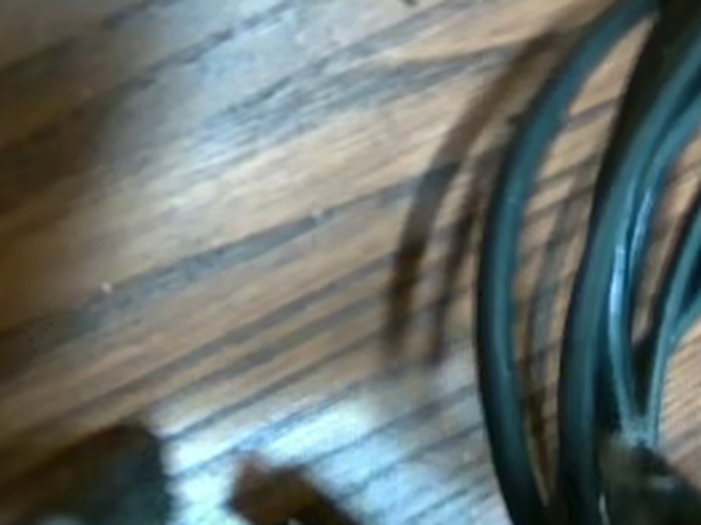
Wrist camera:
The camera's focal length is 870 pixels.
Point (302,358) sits 10.3 centimetres from the camera.
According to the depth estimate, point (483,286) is 10.5 centimetres from the camera.
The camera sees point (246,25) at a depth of 8.9 centimetres.
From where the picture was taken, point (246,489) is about 10.6 centimetres away.
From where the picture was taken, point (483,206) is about 10.7 centimetres away.
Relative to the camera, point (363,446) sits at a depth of 11.0 centimetres.
